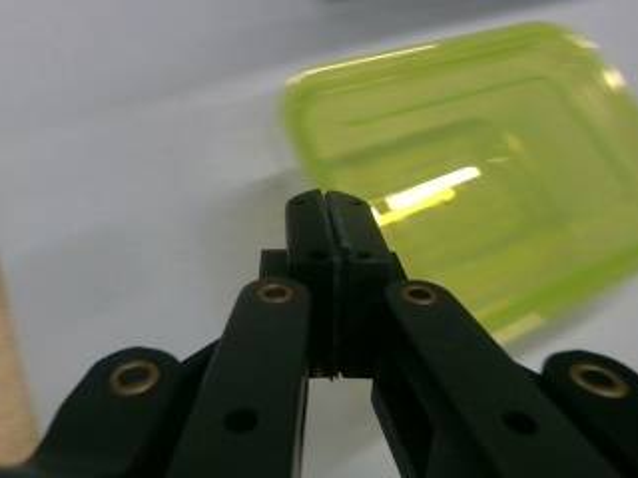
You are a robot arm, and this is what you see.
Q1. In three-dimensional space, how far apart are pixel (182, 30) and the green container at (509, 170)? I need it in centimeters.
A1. Approximately 18.1 centimeters

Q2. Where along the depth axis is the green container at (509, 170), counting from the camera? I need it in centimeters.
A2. Approximately 22.9 centimeters

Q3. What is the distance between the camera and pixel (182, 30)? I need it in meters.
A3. Approximately 0.212 meters

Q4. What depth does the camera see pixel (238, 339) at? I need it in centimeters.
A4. Approximately 6.5 centimeters

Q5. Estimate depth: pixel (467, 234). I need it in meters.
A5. Approximately 0.209 meters

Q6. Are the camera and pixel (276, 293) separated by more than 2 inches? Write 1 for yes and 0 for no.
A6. 1

